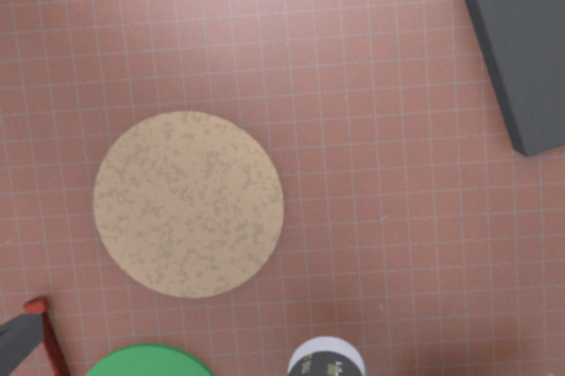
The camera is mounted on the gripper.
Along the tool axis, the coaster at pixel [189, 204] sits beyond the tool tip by 18 cm.
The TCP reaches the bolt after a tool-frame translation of 16 cm left, 11 cm down and 18 cm forward.
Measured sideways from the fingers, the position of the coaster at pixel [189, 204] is 8 cm left.
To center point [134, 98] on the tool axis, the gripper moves 11 cm left and 2 cm up.
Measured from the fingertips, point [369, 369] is 23 cm away.
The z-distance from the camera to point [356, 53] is 29 cm.
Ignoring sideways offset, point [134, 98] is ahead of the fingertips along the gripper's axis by 19 cm.
